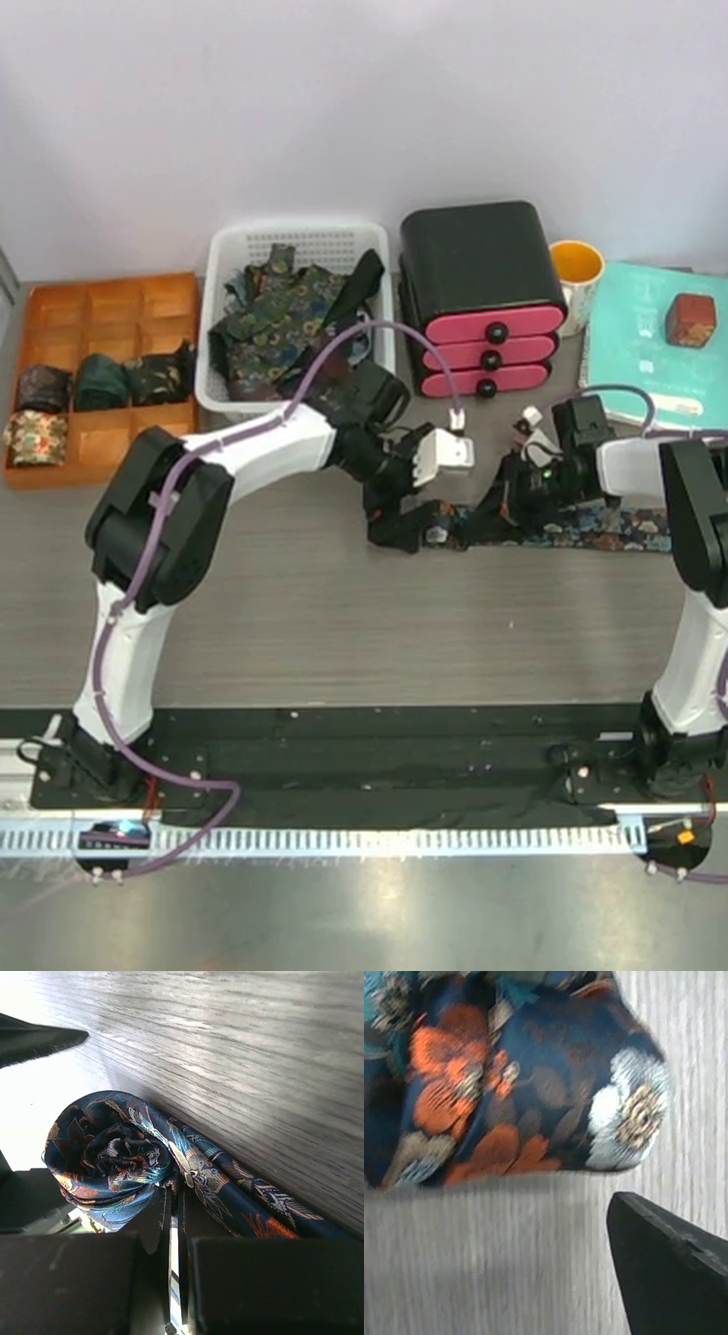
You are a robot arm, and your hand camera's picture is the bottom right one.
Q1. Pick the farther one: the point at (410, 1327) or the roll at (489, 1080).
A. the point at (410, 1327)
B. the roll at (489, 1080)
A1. A. the point at (410, 1327)

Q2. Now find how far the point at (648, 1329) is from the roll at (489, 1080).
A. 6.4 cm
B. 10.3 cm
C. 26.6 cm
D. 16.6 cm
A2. A. 6.4 cm

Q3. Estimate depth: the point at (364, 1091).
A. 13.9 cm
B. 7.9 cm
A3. A. 13.9 cm

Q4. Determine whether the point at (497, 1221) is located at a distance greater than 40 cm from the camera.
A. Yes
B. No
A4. B. No

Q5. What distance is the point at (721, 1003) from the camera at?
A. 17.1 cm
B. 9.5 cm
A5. A. 17.1 cm

